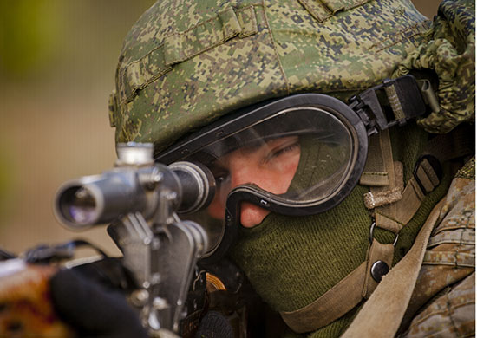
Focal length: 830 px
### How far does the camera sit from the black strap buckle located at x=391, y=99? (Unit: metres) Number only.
0.677

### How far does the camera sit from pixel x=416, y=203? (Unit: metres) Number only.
0.710

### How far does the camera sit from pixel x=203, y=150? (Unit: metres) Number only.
0.688

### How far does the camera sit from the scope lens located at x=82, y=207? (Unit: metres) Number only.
0.508

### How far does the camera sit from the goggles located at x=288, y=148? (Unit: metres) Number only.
0.690

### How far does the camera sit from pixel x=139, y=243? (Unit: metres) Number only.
0.528

